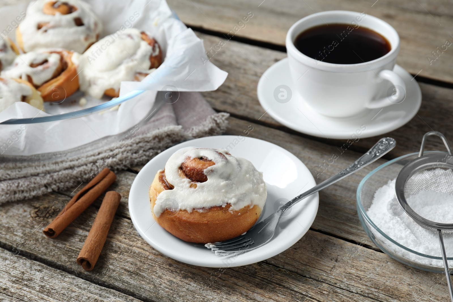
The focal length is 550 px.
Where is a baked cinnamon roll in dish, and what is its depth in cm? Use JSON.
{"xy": [207, 195], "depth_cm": 41.6}
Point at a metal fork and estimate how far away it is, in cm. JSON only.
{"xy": [273, 220], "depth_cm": 42.8}
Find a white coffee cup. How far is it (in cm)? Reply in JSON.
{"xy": [345, 77], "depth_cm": 49.4}
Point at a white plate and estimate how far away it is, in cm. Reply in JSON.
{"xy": [278, 192], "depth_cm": 46.2}
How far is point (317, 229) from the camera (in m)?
0.45
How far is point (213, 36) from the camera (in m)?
0.69
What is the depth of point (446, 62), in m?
0.63
